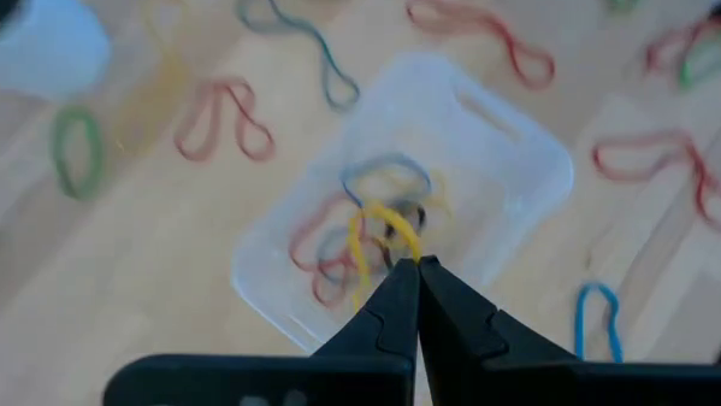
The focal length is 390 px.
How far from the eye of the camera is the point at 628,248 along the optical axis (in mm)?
313

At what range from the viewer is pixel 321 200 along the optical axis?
12.59 inches

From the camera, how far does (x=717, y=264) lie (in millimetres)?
311

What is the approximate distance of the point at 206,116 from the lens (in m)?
0.332

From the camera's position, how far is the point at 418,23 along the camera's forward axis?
0.347 meters

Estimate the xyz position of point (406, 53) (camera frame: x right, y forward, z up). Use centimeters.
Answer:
(4.0, 34.2, 13.1)

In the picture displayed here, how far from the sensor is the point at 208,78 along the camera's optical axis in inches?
13.31

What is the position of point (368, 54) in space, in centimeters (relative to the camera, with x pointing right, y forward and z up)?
(0.8, 34.2, 13.0)

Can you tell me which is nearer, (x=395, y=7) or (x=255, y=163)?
(x=255, y=163)

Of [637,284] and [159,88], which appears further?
[159,88]

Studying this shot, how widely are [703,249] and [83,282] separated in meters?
0.503

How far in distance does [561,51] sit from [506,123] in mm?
87

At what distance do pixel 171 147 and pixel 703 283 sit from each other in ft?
1.484

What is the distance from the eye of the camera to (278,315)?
0.304m

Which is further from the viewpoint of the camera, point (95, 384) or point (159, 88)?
point (159, 88)

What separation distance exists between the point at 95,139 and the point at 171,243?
112mm

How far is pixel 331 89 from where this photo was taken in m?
0.336

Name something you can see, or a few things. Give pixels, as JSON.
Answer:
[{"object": "yellow rubber band", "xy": [358, 242]}]
